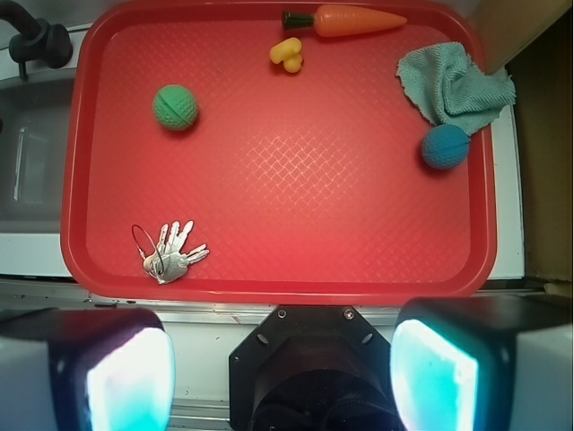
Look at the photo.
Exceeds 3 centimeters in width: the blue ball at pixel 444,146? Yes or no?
Yes.
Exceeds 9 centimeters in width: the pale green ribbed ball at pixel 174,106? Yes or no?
No.
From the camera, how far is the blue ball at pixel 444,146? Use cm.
24.6 centimeters.
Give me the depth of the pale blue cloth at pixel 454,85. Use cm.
27.2 centimeters.
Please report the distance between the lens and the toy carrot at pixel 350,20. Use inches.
10.9 inches.
